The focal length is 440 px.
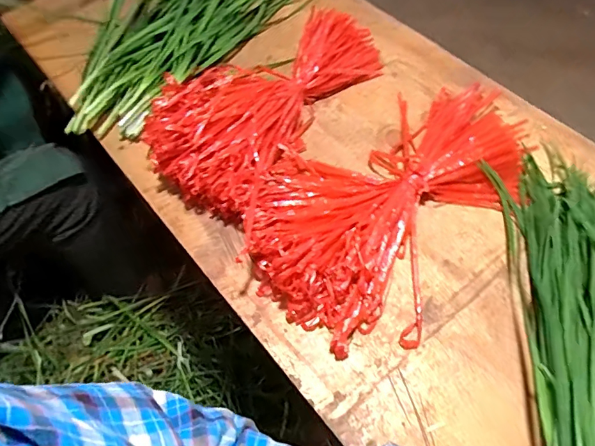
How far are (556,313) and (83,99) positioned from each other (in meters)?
0.601

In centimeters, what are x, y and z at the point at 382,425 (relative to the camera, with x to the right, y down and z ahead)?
(7.5, 17.8, 38.3)

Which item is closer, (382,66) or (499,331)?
(499,331)

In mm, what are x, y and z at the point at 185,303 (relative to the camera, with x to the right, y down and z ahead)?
(-247, 178, 994)

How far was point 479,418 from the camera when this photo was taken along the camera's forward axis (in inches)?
14.92

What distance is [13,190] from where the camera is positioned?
2.295ft

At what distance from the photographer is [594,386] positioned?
0.315 meters

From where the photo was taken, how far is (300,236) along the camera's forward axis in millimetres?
430

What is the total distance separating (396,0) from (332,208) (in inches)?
56.81

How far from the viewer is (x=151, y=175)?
0.537m

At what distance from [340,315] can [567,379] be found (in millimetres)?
195

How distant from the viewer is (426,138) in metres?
0.500

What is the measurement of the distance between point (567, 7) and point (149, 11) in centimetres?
172.2

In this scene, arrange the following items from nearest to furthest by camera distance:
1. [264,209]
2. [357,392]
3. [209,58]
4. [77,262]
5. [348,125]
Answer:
1. [357,392]
2. [264,209]
3. [348,125]
4. [209,58]
5. [77,262]

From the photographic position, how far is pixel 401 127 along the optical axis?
0.549 m

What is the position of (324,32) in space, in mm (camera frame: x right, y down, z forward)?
(37, -251, 580)

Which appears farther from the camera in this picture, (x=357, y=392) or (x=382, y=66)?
(x=382, y=66)

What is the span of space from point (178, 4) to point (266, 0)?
136mm

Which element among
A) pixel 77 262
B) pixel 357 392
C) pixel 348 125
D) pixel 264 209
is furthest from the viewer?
pixel 77 262

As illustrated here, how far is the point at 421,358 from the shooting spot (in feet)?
1.338

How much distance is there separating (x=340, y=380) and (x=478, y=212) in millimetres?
240

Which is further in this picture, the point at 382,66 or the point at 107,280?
the point at 107,280

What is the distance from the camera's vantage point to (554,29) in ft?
5.740
